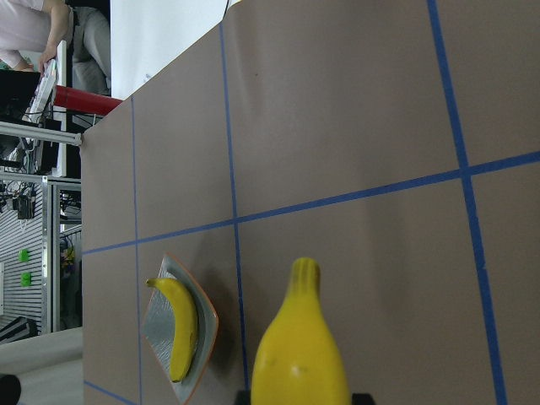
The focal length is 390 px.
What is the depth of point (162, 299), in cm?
77.1
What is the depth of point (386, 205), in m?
0.491
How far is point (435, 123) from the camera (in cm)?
45.0
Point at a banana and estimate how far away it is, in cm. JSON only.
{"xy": [175, 291], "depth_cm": 70.6}
